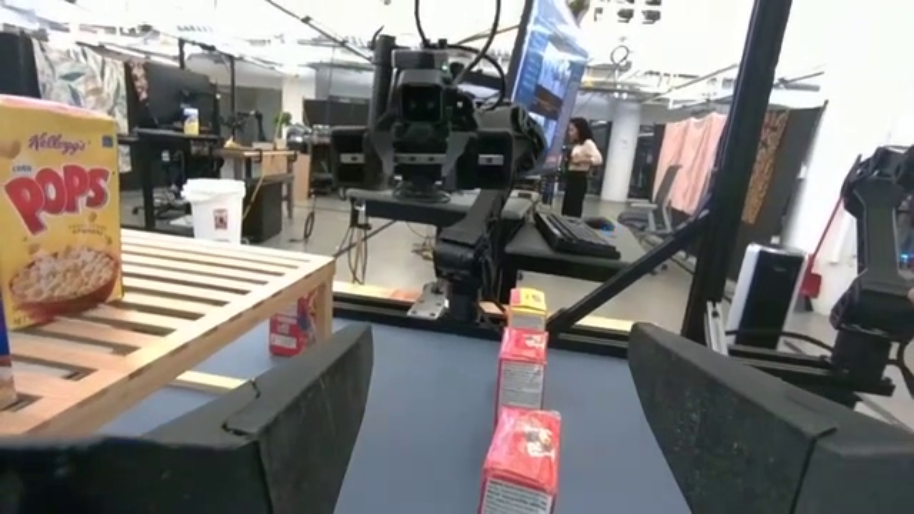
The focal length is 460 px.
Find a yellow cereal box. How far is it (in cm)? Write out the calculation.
Position in the image: (59, 137)
Edges: (61, 104), (61, 313)
Apparent span = 313 - 104 = 209 px
Actual span ≈ 12.5 cm
Depth = focal length * actual span / apparent span = 460 * 12.5 / 209 = 27.5 cm
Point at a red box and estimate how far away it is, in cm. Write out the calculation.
Position in the image: (521, 356)
Edges: (499, 370), (543, 373)
Apparent span = sqrt((543 - 499)^2 + (373 - 370)^2) = 44 px
Actual span ≈ 3.9 cm
Depth = focal length * actual span / apparent span = 460 * 3.9 / 44 = 40.8 cm
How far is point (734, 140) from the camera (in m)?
0.63
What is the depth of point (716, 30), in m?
4.49
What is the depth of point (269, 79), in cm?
501.2
